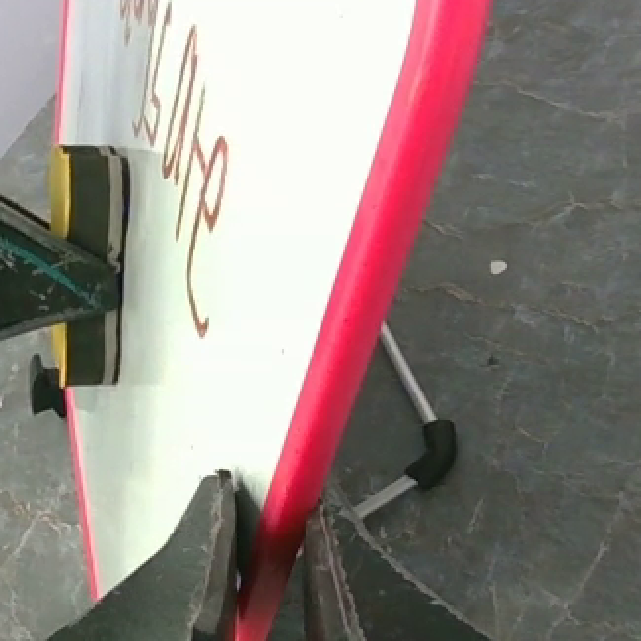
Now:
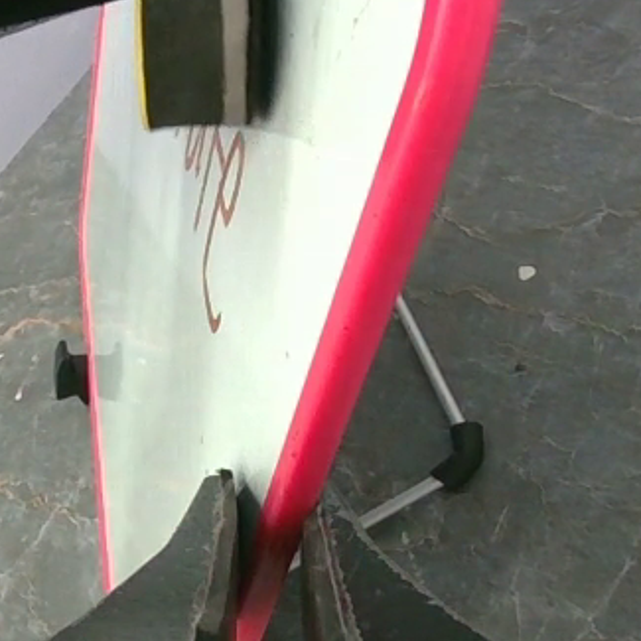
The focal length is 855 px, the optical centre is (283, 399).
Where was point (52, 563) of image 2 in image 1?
[34, 570]
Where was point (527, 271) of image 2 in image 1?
[498, 265]
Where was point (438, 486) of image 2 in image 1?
[414, 484]
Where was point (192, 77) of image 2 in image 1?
moved
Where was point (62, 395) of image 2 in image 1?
[37, 408]
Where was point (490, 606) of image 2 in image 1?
[467, 597]
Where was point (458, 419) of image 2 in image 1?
[430, 417]
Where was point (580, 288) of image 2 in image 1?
[550, 281]
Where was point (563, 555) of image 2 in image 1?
[538, 544]
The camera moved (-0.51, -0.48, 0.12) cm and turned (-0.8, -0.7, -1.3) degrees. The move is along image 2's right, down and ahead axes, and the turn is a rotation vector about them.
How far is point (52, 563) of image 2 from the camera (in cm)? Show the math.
Same point in image 1: (34, 570)
Lens distortion: small
With the camera's turn undone = (34, 570) rotated by (0.8, 0.7, 1.3) degrees = (42, 552)
Shift in y = 552 − 563 = -11 px
Pixels from centre = 552 − 399 = 153 px
Depth = (focal length × move down − pixels from centre × move ahead) ÷ shift = (855 × (-0.48) − 153 × 0.12) ÷ (-11) = (-410.4 − 18.36) ÷ (-11) = -428.76 ÷ (-11) = 39.0 cm
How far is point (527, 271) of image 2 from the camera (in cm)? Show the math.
Same point in image 1: (498, 265)
Lens distortion: small
With the camera's turn undone = (498, 265) rotated by (0.8, 0.7, 1.3) degrees = (513, 257)
Shift in x = 513 − 527 = -14 px
Pixels from centre = 513 − 283 = 230 px
Depth = (focal length × move right − pixels from centre × move ahead) ÷ shift = (855 × (-0.51) − 230 × 0.12) ÷ (-14) = (-436.05 − 27.6) ÷ (-14) = -463.65 ÷ (-14) = 33.1 cm
